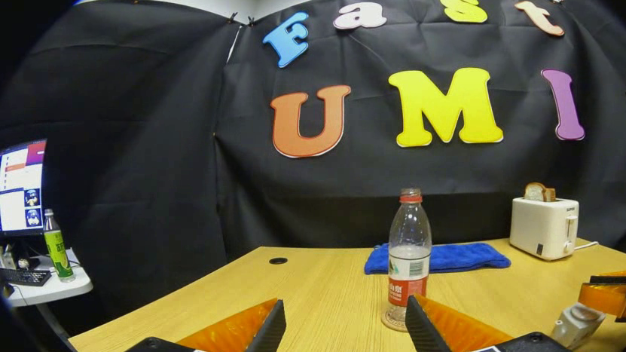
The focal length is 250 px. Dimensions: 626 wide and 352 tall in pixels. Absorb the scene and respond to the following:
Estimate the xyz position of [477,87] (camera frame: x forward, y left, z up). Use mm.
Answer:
(564, -479, 327)

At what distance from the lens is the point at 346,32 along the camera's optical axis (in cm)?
81.4

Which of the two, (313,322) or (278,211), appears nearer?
(313,322)

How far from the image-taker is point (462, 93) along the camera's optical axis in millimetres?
583

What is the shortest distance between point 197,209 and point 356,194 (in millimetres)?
551

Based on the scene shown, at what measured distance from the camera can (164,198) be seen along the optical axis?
2.279 feet

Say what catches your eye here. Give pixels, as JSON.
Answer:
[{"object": "monitor", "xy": [14, 187]}]

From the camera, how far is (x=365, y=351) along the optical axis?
0.210 meters

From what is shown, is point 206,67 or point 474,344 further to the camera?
point 206,67

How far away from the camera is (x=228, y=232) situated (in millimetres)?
848

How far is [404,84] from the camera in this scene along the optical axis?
66.1 centimetres

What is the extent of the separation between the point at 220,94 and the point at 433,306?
1.068 meters

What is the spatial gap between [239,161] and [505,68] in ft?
3.291

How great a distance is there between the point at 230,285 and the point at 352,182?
45.3 centimetres

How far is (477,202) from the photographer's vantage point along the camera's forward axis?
21.48 inches

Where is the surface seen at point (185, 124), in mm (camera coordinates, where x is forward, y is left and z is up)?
(784, 471, 223)

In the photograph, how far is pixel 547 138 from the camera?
1.485 ft

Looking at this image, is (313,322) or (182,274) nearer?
(313,322)
